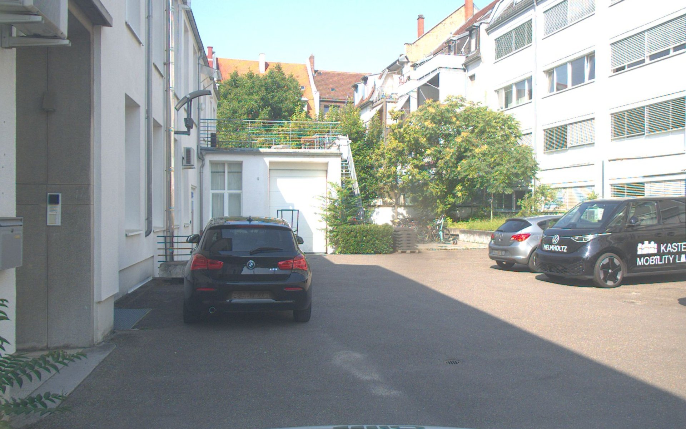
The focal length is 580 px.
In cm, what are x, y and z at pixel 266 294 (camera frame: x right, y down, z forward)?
(-107, 103, 746)

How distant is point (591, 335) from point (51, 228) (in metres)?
6.60

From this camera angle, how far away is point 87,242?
20.8ft

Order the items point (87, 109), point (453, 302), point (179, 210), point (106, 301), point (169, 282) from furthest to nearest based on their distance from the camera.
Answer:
point (179, 210) → point (169, 282) → point (453, 302) → point (106, 301) → point (87, 109)

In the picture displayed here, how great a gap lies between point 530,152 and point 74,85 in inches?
1039

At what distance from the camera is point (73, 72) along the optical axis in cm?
623

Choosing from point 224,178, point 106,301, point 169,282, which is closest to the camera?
point 106,301

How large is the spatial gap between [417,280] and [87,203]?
8.47 meters

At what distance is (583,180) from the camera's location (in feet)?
93.1

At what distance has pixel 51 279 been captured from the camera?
620cm

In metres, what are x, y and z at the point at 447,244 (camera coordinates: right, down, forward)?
(4.46, 1.43, 25.98)

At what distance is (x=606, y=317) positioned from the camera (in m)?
8.77

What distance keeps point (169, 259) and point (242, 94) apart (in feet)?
132

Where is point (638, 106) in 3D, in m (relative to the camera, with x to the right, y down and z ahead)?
(12.52, -4.30, 24.89)

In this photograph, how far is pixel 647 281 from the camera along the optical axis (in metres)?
13.2

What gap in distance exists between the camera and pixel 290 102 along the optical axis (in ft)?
181

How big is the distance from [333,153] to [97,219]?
17.5 m

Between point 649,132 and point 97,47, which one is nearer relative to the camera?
point 97,47

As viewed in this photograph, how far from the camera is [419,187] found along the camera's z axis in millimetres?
34102

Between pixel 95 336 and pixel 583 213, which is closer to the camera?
pixel 95 336

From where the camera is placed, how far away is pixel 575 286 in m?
12.6

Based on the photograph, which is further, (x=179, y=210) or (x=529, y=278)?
(x=179, y=210)

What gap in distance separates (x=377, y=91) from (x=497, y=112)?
21.7 m
